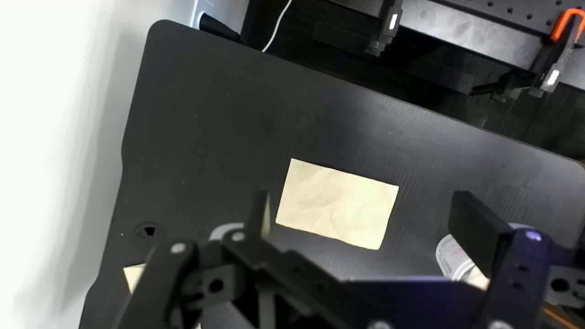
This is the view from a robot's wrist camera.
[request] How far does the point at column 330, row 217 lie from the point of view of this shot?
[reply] 51.9 cm.
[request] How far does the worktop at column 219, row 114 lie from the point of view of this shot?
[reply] 51.1 cm.
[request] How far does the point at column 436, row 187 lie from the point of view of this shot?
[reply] 50.0 cm.
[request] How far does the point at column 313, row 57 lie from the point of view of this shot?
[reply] 134.1 cm.
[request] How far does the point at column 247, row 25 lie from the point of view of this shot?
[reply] 133.6 cm.
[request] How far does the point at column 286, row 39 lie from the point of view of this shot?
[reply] 134.1 cm.
